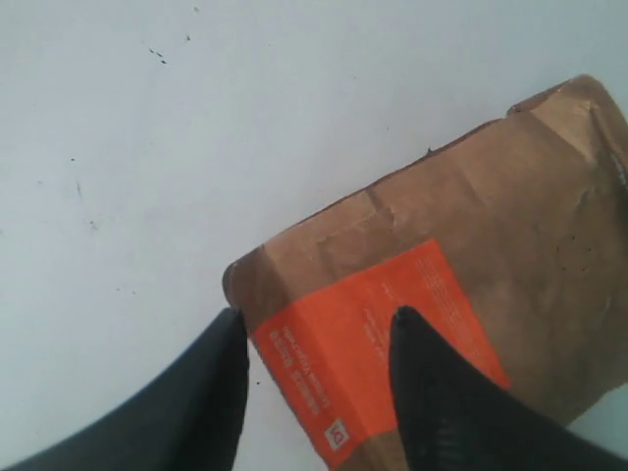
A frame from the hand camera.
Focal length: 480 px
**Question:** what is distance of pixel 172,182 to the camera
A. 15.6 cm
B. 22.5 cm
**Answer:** B

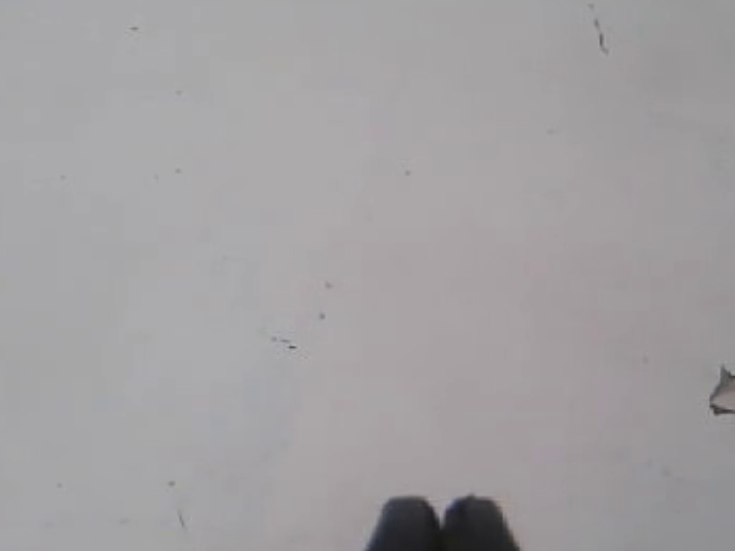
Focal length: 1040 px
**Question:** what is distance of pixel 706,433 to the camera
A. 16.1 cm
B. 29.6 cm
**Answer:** B

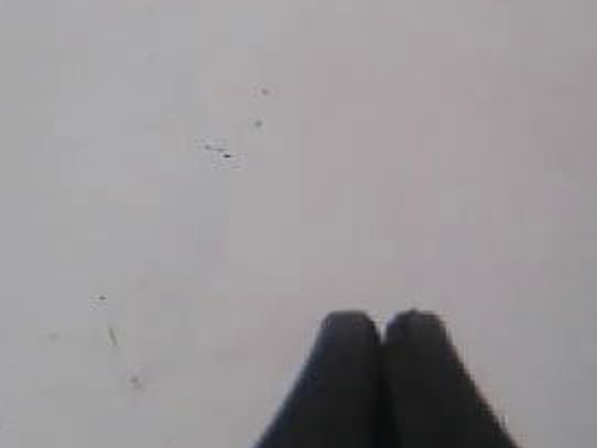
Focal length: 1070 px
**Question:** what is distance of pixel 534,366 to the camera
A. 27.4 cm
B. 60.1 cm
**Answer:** A

